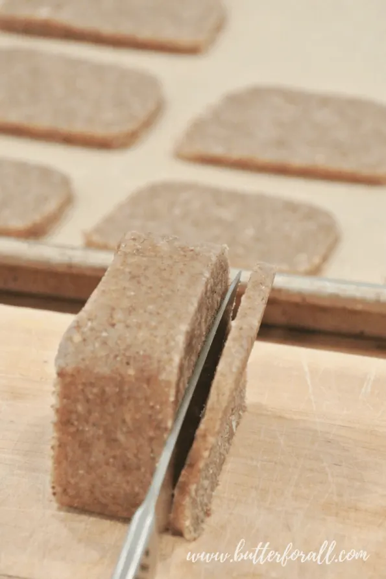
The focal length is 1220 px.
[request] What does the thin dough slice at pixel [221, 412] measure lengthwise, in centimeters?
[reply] About 7.6 cm.
